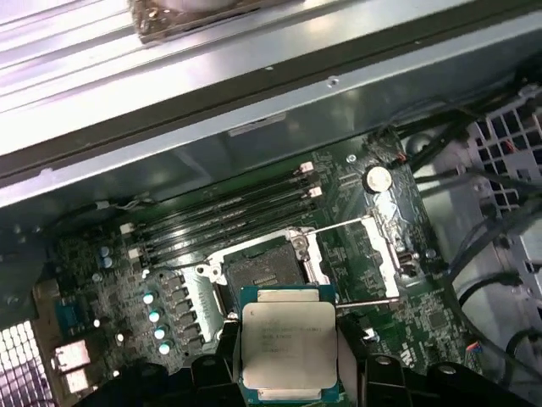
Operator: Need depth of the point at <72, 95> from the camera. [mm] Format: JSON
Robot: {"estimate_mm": 305}
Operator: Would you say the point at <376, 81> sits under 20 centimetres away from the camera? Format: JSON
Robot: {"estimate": true}
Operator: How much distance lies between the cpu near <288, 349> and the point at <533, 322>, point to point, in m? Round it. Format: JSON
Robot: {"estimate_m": 0.26}
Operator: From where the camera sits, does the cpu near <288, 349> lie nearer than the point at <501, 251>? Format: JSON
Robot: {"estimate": true}
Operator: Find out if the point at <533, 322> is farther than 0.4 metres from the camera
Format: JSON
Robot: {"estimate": false}
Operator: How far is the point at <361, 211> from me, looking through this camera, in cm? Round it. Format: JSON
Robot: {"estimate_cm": 28}
